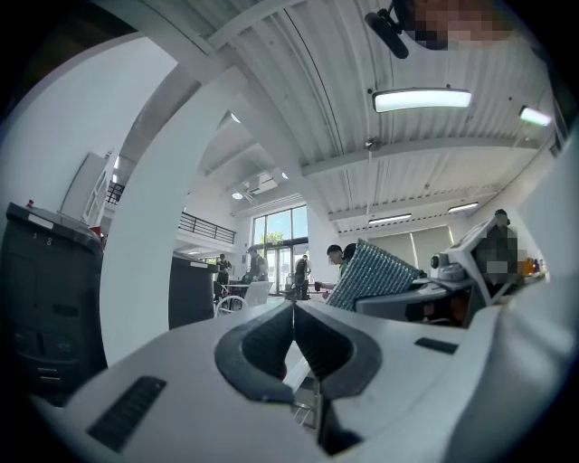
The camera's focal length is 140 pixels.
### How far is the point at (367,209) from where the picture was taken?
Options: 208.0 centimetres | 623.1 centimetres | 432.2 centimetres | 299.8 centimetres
299.8 centimetres

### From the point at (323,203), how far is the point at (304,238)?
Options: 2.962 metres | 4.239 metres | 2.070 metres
2.962 metres

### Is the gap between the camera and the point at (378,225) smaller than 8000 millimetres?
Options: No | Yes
Yes

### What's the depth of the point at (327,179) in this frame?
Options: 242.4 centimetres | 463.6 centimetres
242.4 centimetres

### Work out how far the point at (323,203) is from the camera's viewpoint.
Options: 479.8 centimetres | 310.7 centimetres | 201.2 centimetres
310.7 centimetres

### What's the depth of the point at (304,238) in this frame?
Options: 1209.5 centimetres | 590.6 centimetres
590.6 centimetres

